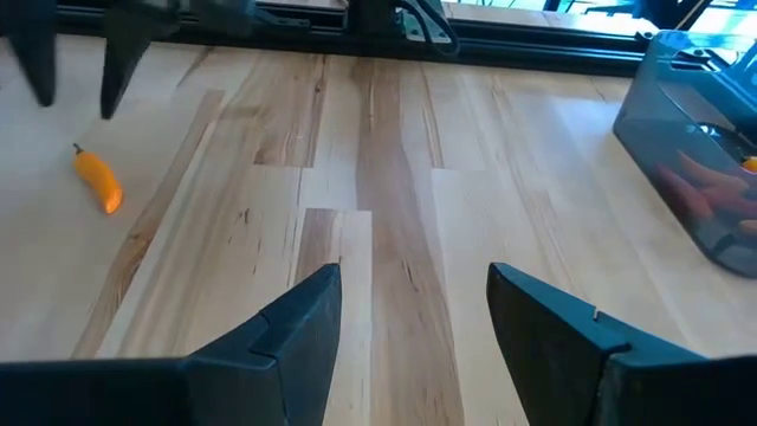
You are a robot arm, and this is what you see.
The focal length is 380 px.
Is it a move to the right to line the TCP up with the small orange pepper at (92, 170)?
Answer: No.
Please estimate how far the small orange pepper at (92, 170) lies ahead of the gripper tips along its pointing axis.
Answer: 14.5 centimetres.
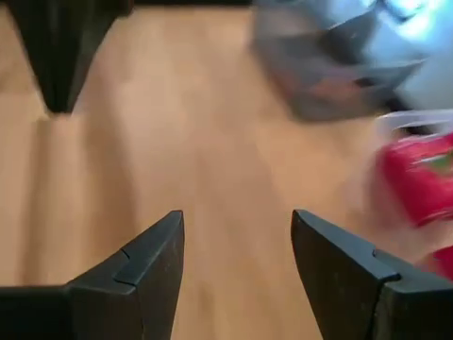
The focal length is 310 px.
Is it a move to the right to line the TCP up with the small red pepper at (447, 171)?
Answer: Yes.
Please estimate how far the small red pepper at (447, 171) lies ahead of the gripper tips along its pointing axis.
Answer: 10.9 centimetres.
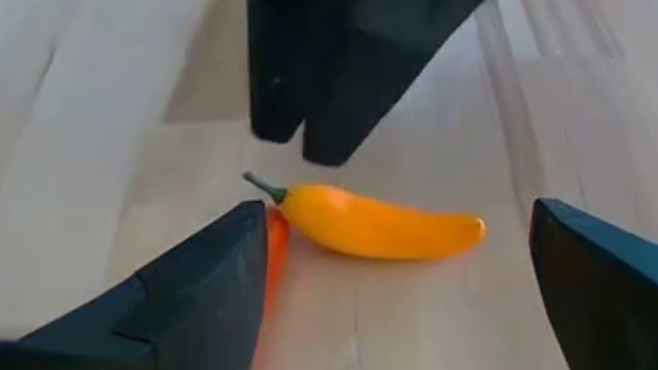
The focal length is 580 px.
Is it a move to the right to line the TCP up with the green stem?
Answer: No.
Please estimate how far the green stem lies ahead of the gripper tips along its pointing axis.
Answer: 6.3 centimetres.
